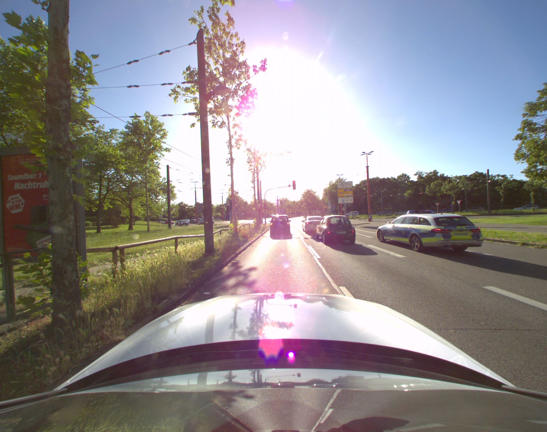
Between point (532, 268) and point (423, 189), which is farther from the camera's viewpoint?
point (423, 189)

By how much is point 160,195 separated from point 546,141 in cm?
4216

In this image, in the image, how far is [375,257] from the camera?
7.24 m

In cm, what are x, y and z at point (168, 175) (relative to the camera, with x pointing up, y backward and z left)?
(505, -2635, 1398)

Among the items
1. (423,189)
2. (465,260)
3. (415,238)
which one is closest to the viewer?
(465,260)

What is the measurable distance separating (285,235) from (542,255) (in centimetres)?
1201

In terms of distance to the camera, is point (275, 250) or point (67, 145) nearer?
point (67, 145)

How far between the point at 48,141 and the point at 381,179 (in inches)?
3199

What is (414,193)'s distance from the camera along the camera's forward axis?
2752 inches

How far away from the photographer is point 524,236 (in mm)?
9994

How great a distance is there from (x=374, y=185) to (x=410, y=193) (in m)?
15.3

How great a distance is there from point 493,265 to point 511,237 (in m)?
6.40

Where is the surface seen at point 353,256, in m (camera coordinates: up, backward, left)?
(-1.49, -7.46, -2.76)

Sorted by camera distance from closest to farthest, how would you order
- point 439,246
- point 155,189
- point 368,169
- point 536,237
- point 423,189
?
1. point 439,246
2. point 536,237
3. point 155,189
4. point 368,169
5. point 423,189

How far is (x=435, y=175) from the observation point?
224 feet

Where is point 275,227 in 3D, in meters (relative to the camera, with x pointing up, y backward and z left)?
(-1.04, -16.72, 0.16)

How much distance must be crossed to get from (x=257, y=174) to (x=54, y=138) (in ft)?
62.5

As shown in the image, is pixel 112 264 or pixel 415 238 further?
pixel 415 238

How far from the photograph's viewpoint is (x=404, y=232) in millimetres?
8924

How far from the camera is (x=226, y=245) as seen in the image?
914cm

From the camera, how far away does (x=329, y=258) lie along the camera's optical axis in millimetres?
7308

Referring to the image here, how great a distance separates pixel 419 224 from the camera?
26.6 feet

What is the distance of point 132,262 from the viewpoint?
471 centimetres
